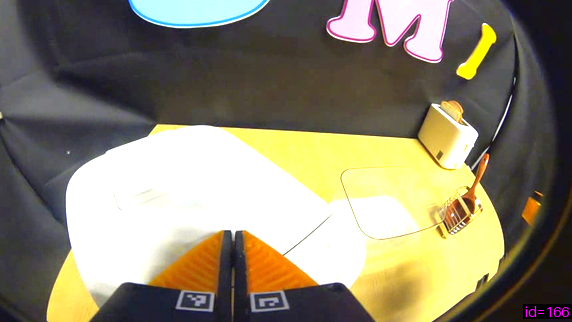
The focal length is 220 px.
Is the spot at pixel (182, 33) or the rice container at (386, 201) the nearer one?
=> the spot at pixel (182, 33)
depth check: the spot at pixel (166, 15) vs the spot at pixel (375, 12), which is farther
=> the spot at pixel (375, 12)
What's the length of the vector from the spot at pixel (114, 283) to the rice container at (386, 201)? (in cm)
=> approx. 50.4 cm
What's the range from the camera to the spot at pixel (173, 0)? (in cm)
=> approx. 23.9 cm
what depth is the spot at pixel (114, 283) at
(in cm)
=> approx. 9.3 cm
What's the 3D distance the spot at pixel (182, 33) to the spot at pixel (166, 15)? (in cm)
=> approx. 5.8 cm
